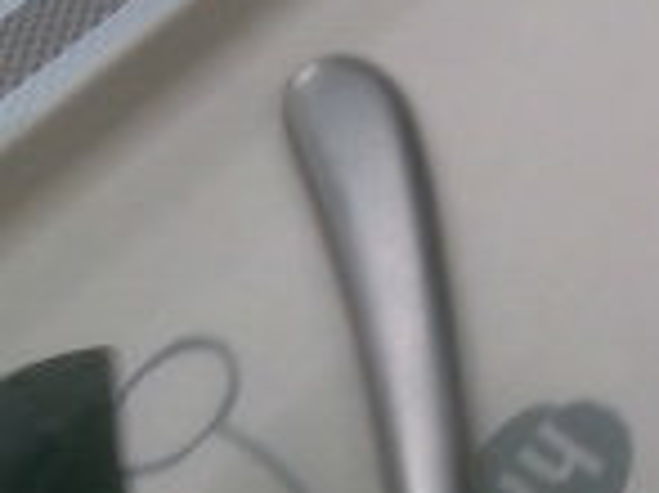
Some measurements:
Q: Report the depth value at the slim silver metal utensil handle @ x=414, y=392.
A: 13.3 cm.
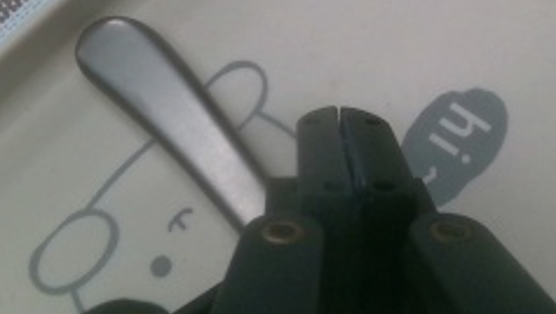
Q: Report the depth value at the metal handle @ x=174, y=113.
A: 9.8 cm.
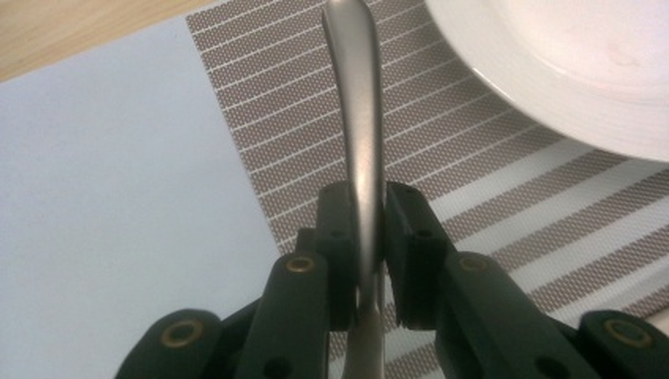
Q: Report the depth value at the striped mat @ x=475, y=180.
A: 16.6 cm.
